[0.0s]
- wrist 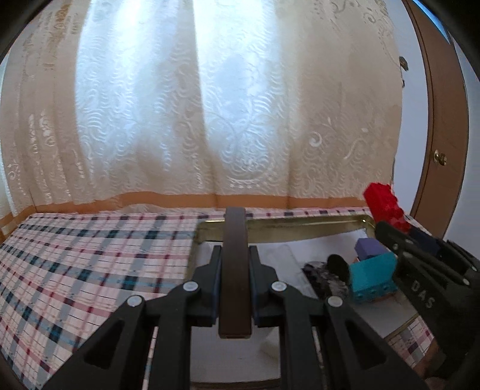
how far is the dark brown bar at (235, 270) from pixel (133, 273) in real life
Measured point to point, pixel (133, 273) and the dark brown bar at (235, 270) are 18.8 cm apart.
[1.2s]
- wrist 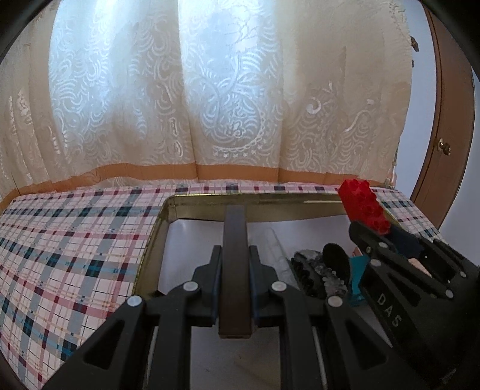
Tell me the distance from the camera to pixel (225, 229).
The image puts pixel (225, 229) at a depth of 12.1 cm.
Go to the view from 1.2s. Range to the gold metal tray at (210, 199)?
The camera is separated from the gold metal tray at (210, 199) by 20.5 cm.
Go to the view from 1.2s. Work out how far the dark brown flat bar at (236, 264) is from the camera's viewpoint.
The camera is separated from the dark brown flat bar at (236, 264) by 10.1 cm.
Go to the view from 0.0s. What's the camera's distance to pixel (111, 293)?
From the lens, pixel (111, 293) is about 17.3 cm away.
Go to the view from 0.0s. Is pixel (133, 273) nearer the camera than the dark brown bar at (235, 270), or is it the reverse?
Pixel (133, 273) and the dark brown bar at (235, 270) differ in depth, and the closer of them is the dark brown bar at (235, 270).
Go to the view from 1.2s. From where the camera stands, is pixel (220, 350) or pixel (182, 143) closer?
Measured from the camera, the closer of pixel (220, 350) and pixel (182, 143) is pixel (220, 350).
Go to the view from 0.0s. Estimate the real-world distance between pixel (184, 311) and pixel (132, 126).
The 3D distance between pixel (184, 311) and pixel (132, 126) comes to 36.5 cm.
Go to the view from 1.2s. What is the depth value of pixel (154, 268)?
The distance between the lens and pixel (154, 268) is 14.3 cm.
